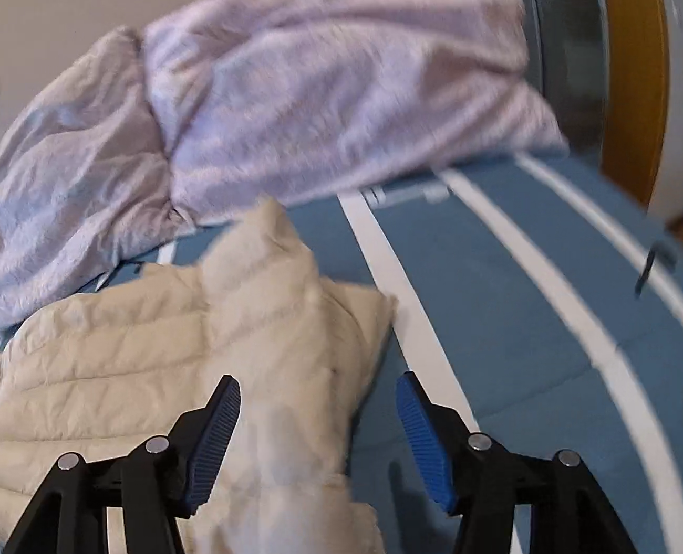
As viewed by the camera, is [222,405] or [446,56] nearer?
[222,405]

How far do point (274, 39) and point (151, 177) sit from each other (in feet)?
0.84

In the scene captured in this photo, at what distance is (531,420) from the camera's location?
158mm

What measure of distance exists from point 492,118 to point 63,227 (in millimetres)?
642

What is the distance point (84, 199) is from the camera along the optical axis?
1.183 ft

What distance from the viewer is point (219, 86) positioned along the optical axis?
319 mm

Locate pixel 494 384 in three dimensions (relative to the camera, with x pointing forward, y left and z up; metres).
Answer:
(0.183, -0.099, -0.067)

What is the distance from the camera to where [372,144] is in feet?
1.20

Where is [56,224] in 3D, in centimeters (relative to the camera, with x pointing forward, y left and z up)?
(35.5, 44.0, 9.2)

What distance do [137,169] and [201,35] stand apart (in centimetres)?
21.1

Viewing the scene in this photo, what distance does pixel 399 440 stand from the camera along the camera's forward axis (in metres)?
0.17

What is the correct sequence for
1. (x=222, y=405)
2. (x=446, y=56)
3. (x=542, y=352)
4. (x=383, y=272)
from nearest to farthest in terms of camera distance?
(x=222, y=405), (x=542, y=352), (x=383, y=272), (x=446, y=56)

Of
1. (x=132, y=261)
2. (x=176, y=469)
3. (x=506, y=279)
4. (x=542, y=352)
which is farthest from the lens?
(x=132, y=261)

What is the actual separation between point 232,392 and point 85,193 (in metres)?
0.45

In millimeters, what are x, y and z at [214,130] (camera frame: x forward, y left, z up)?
(355, 155, 186)

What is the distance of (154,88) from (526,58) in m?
0.54

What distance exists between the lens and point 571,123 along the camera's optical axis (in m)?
0.96

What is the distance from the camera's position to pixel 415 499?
14.4cm

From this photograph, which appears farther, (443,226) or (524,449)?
(443,226)

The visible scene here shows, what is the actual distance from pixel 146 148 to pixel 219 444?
45.9 centimetres

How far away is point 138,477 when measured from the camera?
53mm

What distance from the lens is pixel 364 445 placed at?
175mm

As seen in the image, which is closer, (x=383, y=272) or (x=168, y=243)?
(x=383, y=272)
